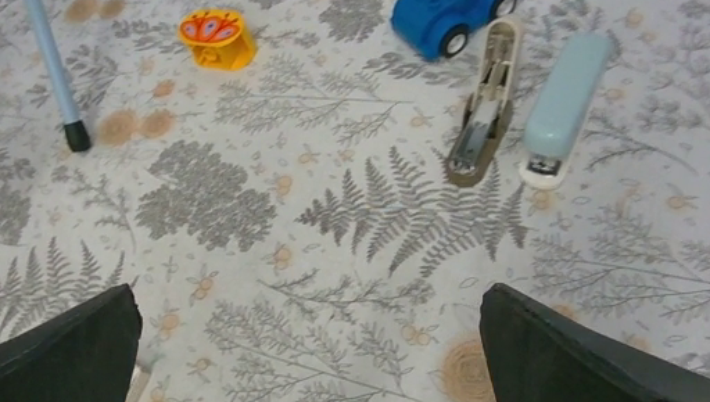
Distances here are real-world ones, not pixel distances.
Pixel 547,301 to pixel 167,261, how far? No need to be exact. 268 millimetres
Pixel 547,301 is how far from the camera? No need to be exact. 370 millimetres
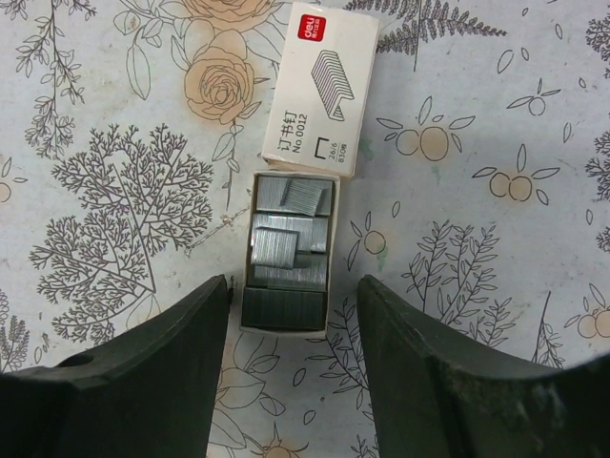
Pixel 319,31 to pixel 333,172, how far? No need to be exact. 47 millimetres
Pixel 416,65 is how far from the camera? No need to be exact. 156 millimetres
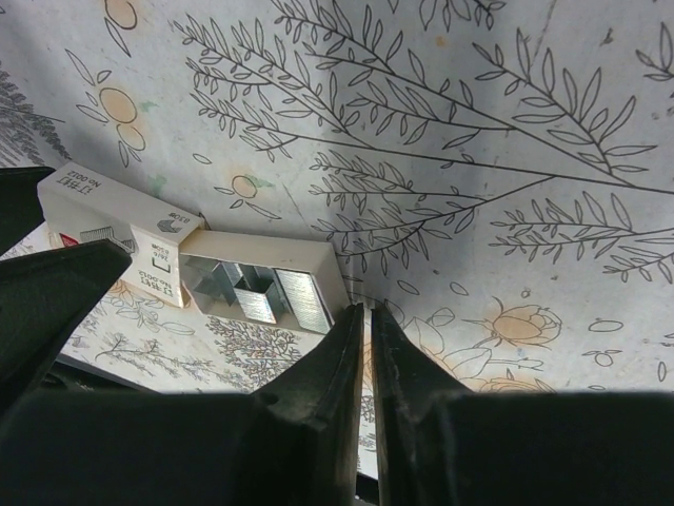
Pixel 3,329 to pixel 320,84, how far? No need to be exact. 112 millimetres
Pixel 548,232 is how far from the camera? No need to be exact. 105 millimetres
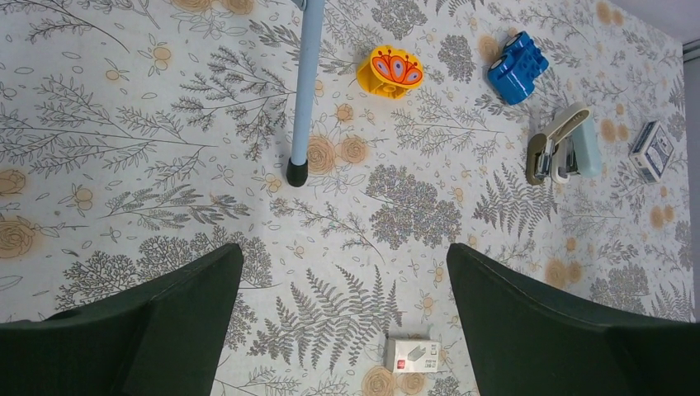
Pixel 210,307 to pixel 247,153, how far? No need to be exact. 226 millimetres
Pixel 210,311 is how far from the camera? No need to be exact. 113 millimetres
